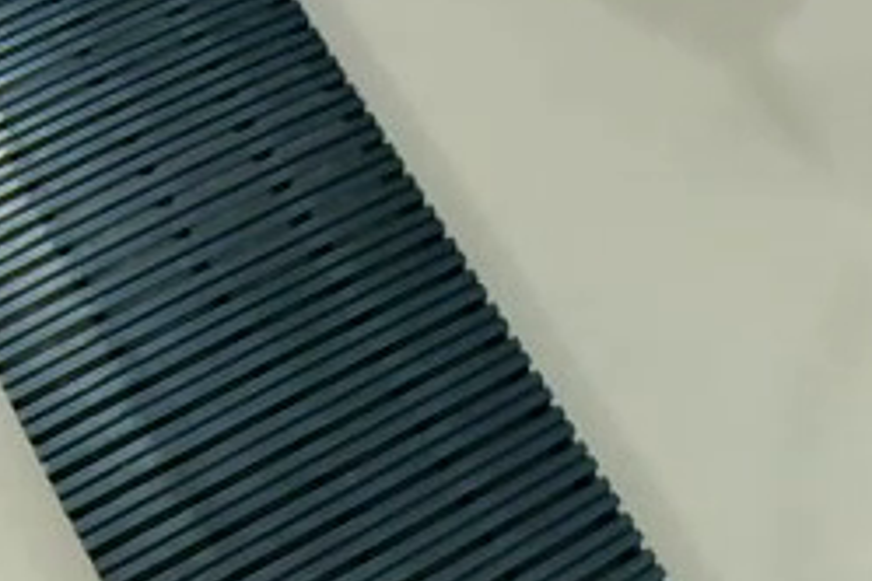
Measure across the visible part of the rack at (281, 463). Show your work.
True span ≈ 17.6 cm
Edges: (89, 552), (491, 304)
Span in the image = sqrt((491 - 89)^2 + (552 - 304)^2) = 472 px
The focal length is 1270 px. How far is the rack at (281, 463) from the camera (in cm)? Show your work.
Distance from the camera = focal length * true span / span in the image = 1270 * 17.6 / 472 = 47.4 cm
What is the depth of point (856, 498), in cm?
50.6
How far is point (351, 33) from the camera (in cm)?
53.6
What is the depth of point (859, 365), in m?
0.53
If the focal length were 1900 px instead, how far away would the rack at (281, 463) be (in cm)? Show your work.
Distance from the camera = focal length * true span / span in the image = 1900 * 17.6 / 472 = 70.8 cm
